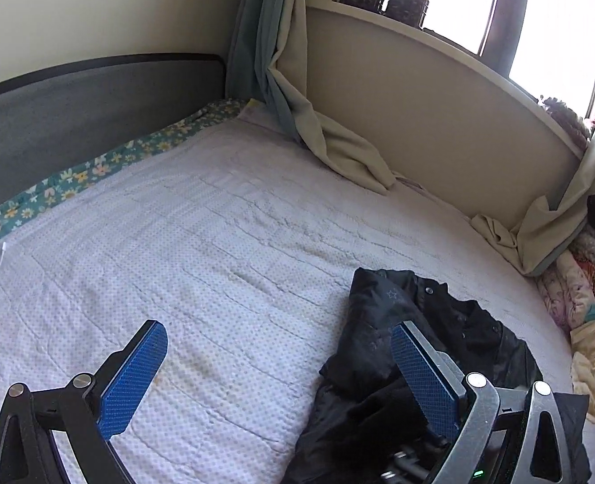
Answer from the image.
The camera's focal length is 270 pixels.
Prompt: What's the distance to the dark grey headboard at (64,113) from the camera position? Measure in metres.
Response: 0.369

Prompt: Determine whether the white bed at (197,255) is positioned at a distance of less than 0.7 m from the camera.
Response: yes

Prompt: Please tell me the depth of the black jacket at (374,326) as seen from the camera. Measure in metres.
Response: 0.317

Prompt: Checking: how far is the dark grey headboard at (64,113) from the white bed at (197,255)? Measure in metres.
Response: 0.448

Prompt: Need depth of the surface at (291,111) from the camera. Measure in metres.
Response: 0.768

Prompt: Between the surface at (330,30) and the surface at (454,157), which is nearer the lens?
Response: surface at (330,30)

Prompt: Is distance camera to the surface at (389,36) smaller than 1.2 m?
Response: yes

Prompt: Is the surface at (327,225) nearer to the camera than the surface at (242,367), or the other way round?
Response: surface at (242,367)

